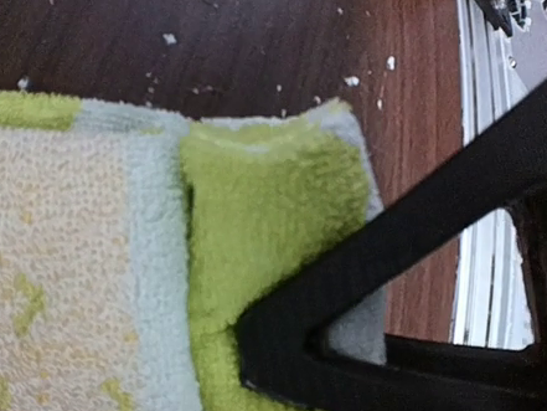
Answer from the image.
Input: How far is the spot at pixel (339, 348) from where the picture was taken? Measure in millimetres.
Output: Maybe 70 mm.
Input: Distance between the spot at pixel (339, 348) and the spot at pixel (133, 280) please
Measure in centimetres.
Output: I get 3.7 cm.
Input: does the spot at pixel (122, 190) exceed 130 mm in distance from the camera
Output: nope
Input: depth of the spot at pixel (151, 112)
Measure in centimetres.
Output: 9.1 cm from the camera.
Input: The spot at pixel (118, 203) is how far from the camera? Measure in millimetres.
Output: About 64 mm from the camera.
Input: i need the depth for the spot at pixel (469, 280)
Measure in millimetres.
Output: Roughly 189 mm from the viewpoint.
